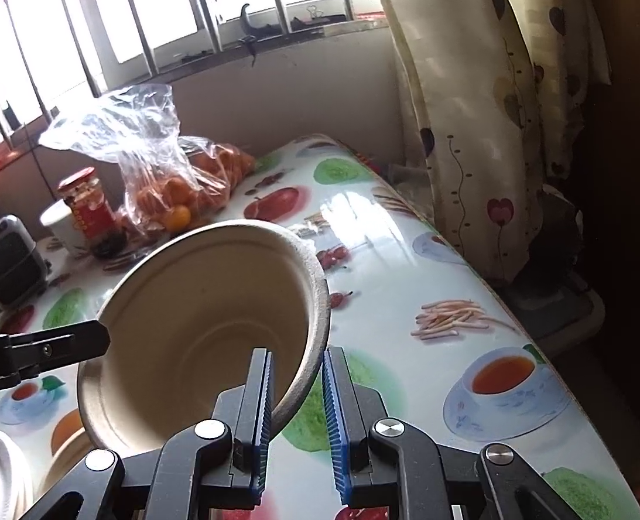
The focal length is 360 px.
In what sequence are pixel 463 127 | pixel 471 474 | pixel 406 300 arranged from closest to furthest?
pixel 471 474 < pixel 406 300 < pixel 463 127

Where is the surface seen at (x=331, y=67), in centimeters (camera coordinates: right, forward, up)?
(2.9, 65.6, 39.0)

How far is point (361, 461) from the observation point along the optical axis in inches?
2.88

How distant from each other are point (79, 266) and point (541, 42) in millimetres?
986

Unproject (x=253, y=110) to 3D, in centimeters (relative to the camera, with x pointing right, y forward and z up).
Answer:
(-12.8, 67.0, 30.0)

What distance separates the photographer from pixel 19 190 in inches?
25.13

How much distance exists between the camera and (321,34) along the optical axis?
62.4 cm

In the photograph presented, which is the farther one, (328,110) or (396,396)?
(328,110)

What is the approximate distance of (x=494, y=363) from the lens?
222 mm

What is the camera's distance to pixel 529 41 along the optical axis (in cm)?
58.0

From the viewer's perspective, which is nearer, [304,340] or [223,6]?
[304,340]

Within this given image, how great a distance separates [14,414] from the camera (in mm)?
259

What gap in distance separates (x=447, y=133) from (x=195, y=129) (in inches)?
18.83

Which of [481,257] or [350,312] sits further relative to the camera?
[481,257]

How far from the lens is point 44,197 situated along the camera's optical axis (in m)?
0.67

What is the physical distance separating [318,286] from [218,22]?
29.57 inches

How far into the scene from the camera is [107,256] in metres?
0.49

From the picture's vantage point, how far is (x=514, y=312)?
24.58 inches

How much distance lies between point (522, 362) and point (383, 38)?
67.6 centimetres

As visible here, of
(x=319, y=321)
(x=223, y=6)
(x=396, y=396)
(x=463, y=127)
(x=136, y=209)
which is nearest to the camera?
(x=319, y=321)

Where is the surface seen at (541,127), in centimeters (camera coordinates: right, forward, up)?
(52.7, 69.0, 31.0)

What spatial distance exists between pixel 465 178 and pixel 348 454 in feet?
1.61

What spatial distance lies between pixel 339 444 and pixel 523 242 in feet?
1.67
